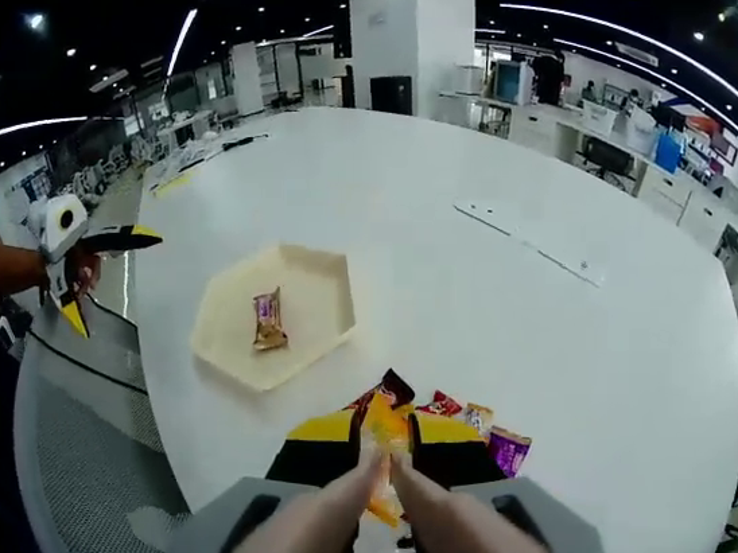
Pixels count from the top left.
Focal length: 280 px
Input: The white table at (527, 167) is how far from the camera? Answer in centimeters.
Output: 67.1 cm
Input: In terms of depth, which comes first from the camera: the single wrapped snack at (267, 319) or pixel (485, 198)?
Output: The single wrapped snack at (267, 319)
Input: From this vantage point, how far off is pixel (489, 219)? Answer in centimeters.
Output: 46.8 cm
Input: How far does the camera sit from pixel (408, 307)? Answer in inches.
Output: 13.2 in
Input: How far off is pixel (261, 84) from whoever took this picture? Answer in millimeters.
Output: 5074 mm
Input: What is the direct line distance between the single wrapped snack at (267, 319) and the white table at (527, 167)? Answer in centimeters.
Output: 75.7 cm
